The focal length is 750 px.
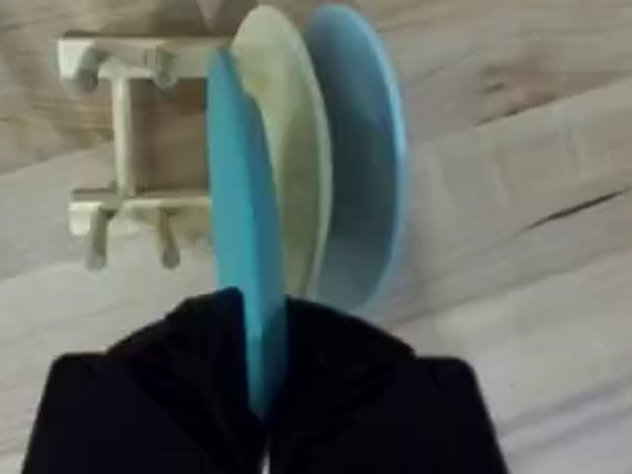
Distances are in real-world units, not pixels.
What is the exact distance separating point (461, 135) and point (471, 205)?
0.118 ft

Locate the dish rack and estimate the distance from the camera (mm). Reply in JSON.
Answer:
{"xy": [127, 144], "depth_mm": 316}

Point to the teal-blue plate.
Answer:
[244, 238]

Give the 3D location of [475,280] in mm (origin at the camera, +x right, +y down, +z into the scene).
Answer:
(81, 23, 391)

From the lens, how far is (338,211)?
0.867 ft

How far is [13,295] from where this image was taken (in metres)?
0.335

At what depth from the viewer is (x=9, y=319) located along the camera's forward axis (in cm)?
33.8

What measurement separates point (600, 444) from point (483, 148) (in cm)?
20.2

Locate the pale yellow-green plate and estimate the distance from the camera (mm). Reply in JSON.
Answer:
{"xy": [287, 146], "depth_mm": 249}

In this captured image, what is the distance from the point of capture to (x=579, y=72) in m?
0.367

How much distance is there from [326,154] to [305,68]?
0.028 metres

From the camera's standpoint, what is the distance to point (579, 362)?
0.424 m

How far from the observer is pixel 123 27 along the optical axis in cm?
31.0

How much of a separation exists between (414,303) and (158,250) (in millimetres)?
136

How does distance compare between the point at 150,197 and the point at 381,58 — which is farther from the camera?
the point at 150,197

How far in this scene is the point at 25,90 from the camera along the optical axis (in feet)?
1.011

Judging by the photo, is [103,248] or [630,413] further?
[630,413]

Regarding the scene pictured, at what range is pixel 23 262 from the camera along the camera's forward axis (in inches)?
13.03

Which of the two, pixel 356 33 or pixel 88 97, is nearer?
pixel 356 33

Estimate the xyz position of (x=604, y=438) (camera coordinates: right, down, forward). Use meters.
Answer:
(0.167, 0.117, 0.447)
